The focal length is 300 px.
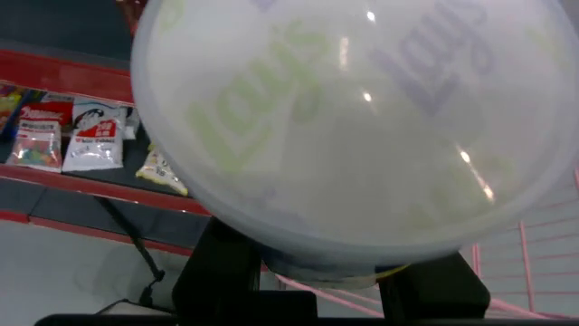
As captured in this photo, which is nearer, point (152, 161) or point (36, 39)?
point (36, 39)

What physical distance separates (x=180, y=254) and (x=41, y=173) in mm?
496

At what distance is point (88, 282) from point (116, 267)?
0.324 ft

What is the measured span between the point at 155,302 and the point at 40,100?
0.704 metres

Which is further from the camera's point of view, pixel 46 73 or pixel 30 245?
pixel 30 245

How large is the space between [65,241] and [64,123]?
23.34 inches

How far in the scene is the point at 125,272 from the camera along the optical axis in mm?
1043

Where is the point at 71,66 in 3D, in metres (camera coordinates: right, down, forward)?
(-0.231, -0.103, 0.319)

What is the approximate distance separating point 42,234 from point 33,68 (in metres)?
1.036

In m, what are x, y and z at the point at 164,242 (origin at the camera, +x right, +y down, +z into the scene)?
(-0.422, 0.274, 1.023)

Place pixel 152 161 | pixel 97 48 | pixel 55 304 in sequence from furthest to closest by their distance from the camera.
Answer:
1. pixel 55 304
2. pixel 152 161
3. pixel 97 48

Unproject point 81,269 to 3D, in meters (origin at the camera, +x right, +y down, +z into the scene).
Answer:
(-0.720, 0.375, 1.045)

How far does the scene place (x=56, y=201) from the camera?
106.2cm

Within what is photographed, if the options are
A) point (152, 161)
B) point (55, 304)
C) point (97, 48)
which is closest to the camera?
point (97, 48)

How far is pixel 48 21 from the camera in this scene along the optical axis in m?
0.338

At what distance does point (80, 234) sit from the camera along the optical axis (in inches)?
42.64

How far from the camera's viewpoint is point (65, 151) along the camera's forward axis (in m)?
0.710

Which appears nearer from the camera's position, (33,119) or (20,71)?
(20,71)

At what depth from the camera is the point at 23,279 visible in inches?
40.54

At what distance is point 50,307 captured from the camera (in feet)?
3.283

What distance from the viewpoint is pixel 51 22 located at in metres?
0.337

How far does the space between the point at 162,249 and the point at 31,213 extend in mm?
481

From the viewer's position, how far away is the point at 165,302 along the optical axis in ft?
3.333
